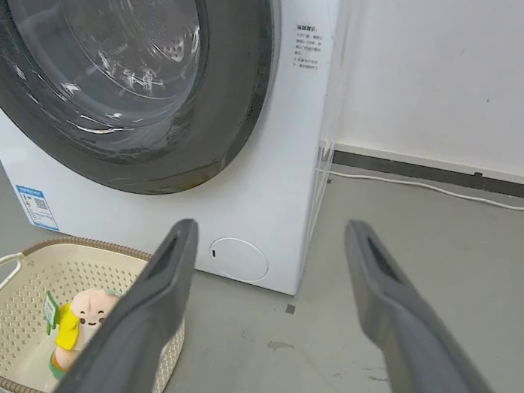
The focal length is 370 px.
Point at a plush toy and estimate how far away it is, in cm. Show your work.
Pixel: (84, 312)
Opposite edges: (51, 356), (100, 289)
Size in pixels = sqrt((100 - 51)**2 + (356 - 289)**2) = 83 px
True size ~ 11.9 cm
Depth = focal length * true size / size in pixels = 370 * 11.9 / 83 = 53.0 cm
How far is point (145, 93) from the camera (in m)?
0.562
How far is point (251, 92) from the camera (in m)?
0.413
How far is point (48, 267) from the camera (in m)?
0.619
